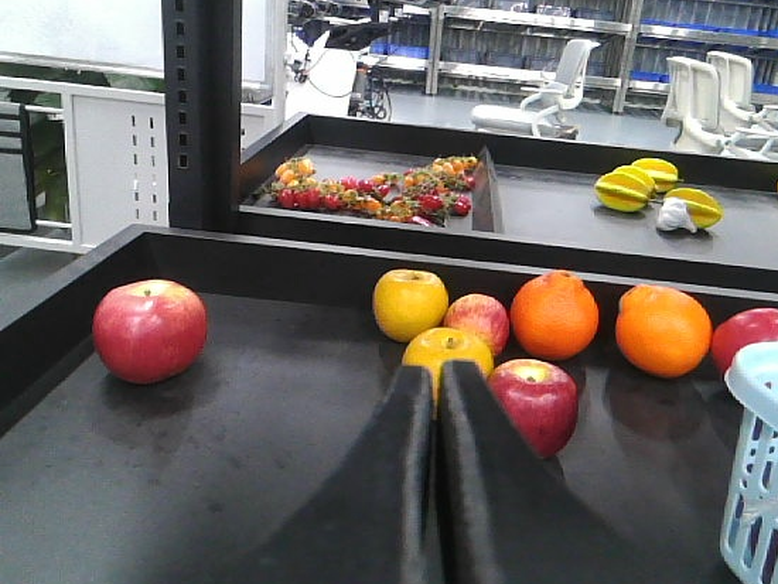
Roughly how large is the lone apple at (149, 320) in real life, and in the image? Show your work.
Real size ~ 9.2 cm
Opposite edges: (149, 280), (149, 382)
Size in pixels = 382 - 280 = 102 px
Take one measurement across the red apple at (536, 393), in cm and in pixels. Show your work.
Real size ~ 7.8 cm
Opposite edges: (511, 361), (570, 436)
Size in pixels = sqrt((570 - 511)**2 + (436 - 361)**2) = 95 px
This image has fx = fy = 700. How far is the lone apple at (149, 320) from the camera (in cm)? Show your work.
Distance = focal length * real size / size in pixels = 700 * 9.2 / 102 = 63.1 cm
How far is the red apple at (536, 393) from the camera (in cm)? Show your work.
Distance = focal length * real size / size in pixels = 700 * 7.8 / 95 = 57.5 cm
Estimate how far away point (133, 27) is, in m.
1.625
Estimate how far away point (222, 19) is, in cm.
79.2
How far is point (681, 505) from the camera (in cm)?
55.7
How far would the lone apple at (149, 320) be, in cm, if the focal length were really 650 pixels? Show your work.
Distance = focal length * real size / size in pixels = 650 * 9.2 / 102 = 58.6 cm
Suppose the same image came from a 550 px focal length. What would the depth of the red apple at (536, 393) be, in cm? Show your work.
Distance = focal length * real size / size in pixels = 550 * 7.8 / 95 = 45.2 cm
